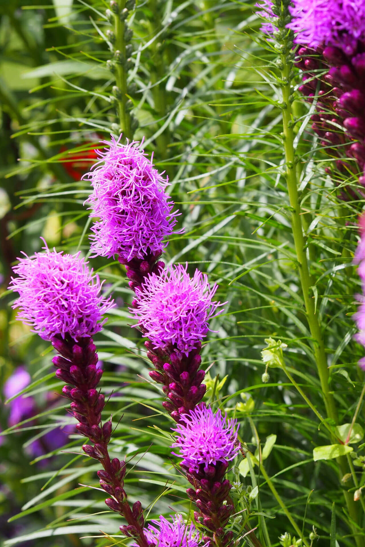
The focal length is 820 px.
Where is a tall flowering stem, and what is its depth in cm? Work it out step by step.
Pixel: (175, 332)
Endpoints: (172, 266), (179, 419)
Size in the image = √((179 − 172)² + (419 − 266)²) = 153 px
True size ≈ 9.4 cm
Distance = focal length × true size / size in the image = 820 × 9.4 / 153 = 50.4 cm
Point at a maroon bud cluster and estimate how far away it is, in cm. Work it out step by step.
Pixel: (178, 378)
Endpoints: (166, 348), (190, 410)
Size in the image = √((190 − 166)² + (410 − 348)²) = 66 px
True size ≈ 4.1 cm
Distance = focal length × true size / size in the image = 820 × 4.1 / 66 = 50.9 cm
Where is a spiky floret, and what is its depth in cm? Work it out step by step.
Pixel: (128, 203)
Endpoints: (121, 135), (136, 257)
Size in the image = √((136 − 121)² + (257 − 135)²) = 123 px
True size ≈ 7.7 cm
Distance = focal length × true size / size in the image = 820 × 7.7 / 123 = 51.3 cm
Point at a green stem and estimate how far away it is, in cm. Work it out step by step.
Pixel: (302, 261)
Endpoints: (287, 35), (356, 545)
Size in the image = √((356 − 287)² + (545 − 35)²) = 515 px
True size ≈ 37.5 cm
Distance = focal length × true size / size in the image = 820 × 37.5 / 515 = 59.7 cm
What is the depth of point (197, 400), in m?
0.508
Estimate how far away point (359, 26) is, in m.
0.418
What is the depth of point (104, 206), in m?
0.514
